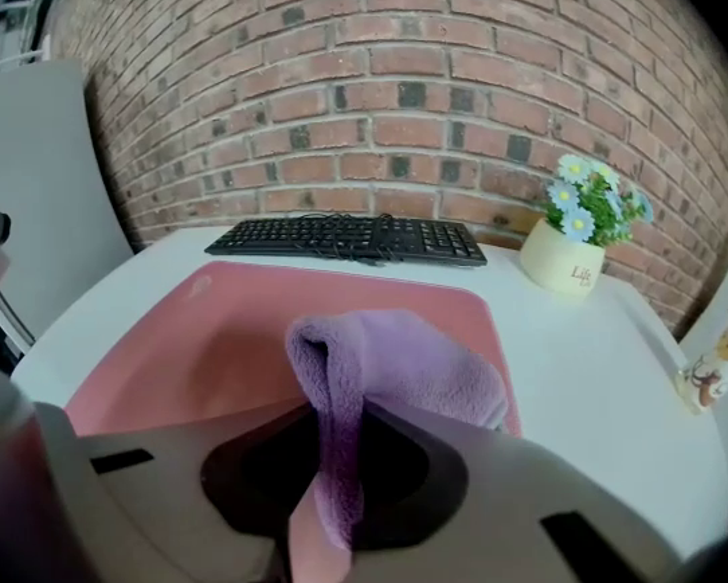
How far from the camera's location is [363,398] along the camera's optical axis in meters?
0.089

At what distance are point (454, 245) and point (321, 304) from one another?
0.194 metres

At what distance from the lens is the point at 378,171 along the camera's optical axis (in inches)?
12.68

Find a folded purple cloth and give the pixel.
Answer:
[400,368]

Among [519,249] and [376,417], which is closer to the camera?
[376,417]

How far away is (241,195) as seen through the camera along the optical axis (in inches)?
15.06

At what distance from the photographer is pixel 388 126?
0.901ft

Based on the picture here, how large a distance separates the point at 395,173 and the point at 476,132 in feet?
0.485

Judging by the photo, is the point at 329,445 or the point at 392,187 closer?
the point at 329,445

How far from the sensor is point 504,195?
11.92 inches

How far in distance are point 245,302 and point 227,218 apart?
35.8cm

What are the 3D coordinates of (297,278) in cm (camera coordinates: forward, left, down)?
(23.9, 8.1, -1.6)

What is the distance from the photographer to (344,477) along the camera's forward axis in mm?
83

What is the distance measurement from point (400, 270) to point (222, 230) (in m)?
0.425

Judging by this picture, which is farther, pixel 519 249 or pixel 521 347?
pixel 519 249

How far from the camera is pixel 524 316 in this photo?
0.637ft

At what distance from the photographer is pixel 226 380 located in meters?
0.131

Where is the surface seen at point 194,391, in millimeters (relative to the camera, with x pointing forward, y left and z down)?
(119, 133, 80)
